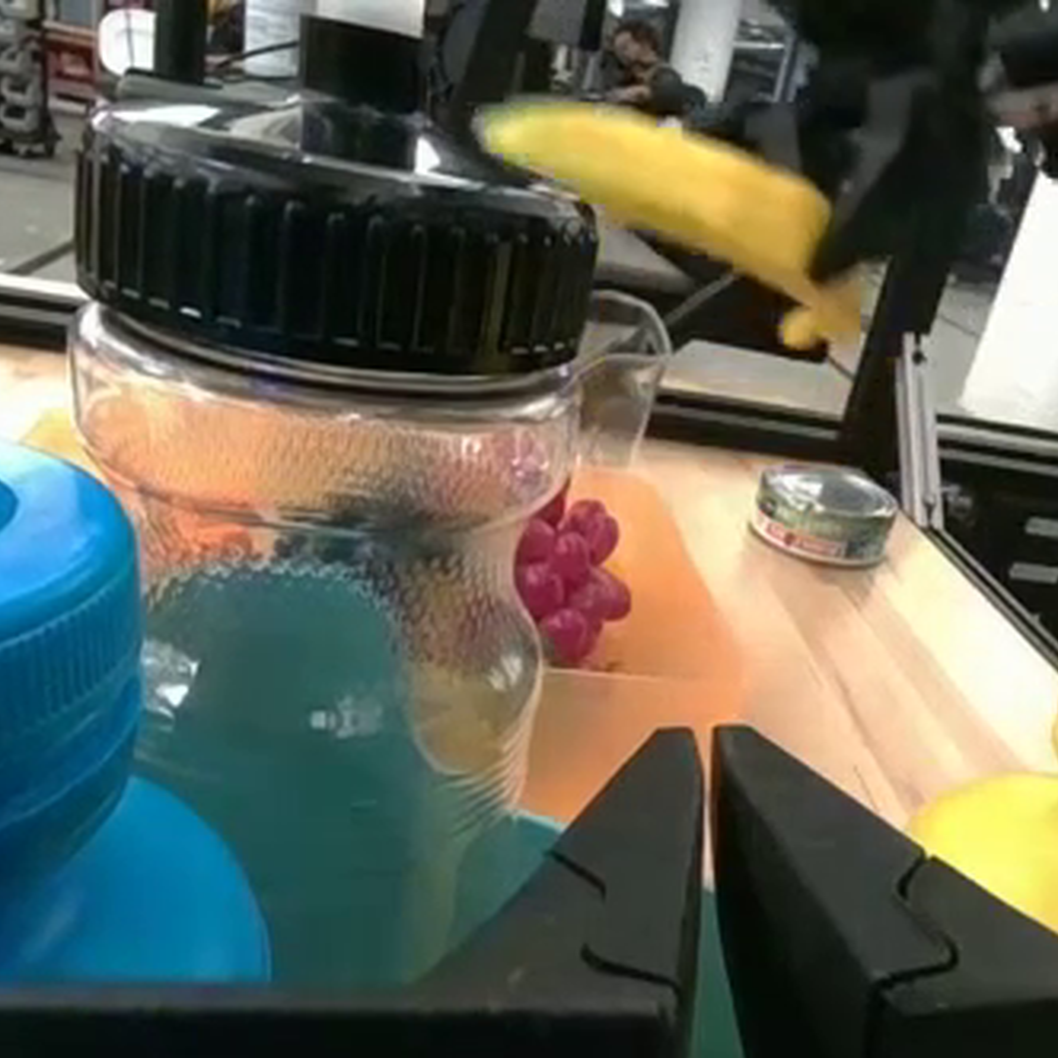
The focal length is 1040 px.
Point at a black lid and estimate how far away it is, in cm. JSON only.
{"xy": [297, 234], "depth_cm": 11.3}
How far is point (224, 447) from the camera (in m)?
0.13
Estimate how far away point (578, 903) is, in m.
0.07
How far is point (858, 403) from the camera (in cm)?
78.1
